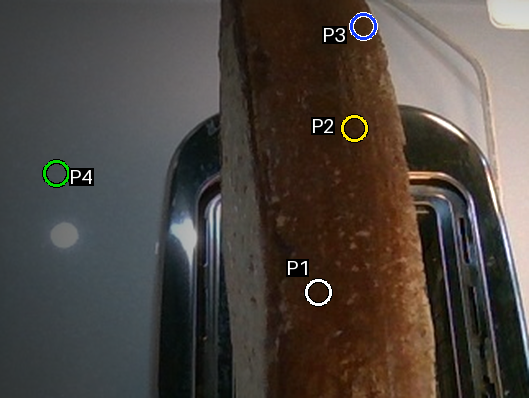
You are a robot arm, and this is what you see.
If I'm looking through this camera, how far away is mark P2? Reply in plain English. Depth: 3.1 inches.
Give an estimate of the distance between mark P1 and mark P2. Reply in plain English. Looks like 0.8 inches.
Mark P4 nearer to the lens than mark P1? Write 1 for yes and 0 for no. 0
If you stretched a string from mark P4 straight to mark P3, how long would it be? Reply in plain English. Looks like 18.1 inches.
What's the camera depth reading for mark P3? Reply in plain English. Looks like 3.5 inches.
